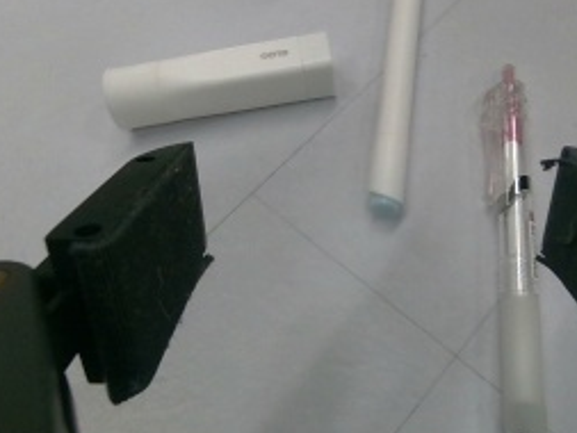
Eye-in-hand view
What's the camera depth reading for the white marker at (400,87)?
19.3 cm
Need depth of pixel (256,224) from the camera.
18.5 cm
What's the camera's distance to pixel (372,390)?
15.0 cm
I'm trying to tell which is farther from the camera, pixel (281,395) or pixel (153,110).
pixel (153,110)
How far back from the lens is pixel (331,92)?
20.3 cm
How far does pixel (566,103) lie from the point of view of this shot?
18.2 cm
